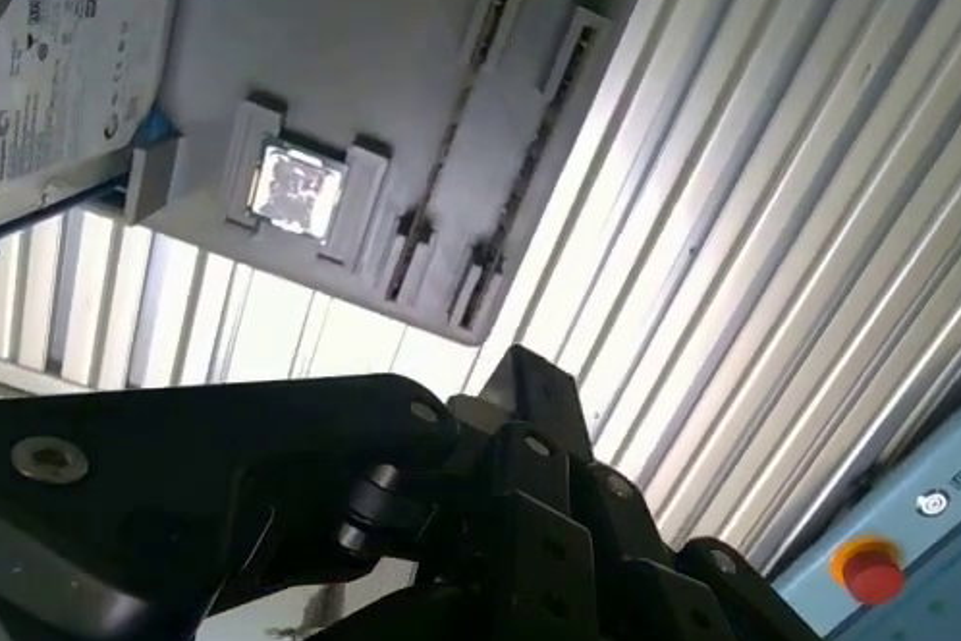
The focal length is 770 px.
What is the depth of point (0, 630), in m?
0.066
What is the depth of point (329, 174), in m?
0.328
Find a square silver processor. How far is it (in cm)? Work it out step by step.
Location: (296, 195)
Edge pixels: (255, 176), (339, 204)
Size in the image = √((339 - 255)² + (204 - 176)²) = 89 px
True size ≈ 3.7 cm
Depth = focal length · true size / size in the image = 770 · 3.7 / 89 = 32.0 cm
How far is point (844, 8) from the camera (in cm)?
31.3
